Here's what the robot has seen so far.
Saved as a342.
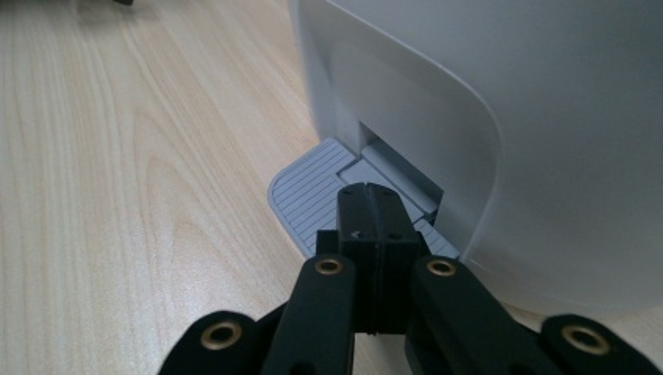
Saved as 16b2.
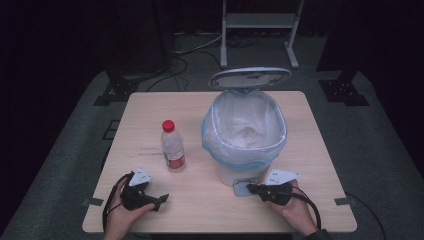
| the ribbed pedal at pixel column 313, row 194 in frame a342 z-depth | 4.3 in |
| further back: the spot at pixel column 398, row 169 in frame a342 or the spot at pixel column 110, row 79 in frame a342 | the spot at pixel column 110, row 79 in frame a342 |
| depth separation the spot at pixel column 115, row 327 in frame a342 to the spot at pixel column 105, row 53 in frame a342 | 4.3 in |
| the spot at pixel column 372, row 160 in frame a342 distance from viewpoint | 4.6 in |
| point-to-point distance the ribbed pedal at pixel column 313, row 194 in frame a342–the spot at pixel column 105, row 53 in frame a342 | 7.9 in |
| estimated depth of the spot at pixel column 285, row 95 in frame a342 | 7.2 in |
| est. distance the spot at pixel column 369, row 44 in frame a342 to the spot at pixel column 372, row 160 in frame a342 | 1.7 in |
